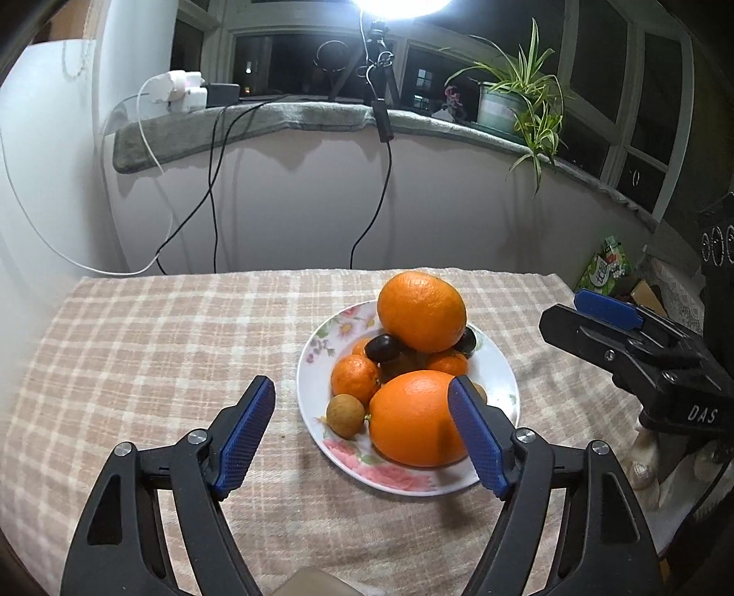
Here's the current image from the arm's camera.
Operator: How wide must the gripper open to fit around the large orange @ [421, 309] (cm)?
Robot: about 7.2 cm
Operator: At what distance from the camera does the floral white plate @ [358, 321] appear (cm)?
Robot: about 25.0 cm
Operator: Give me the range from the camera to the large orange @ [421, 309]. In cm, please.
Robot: about 19.6 cm
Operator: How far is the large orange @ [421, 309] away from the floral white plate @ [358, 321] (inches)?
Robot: about 2.8 in
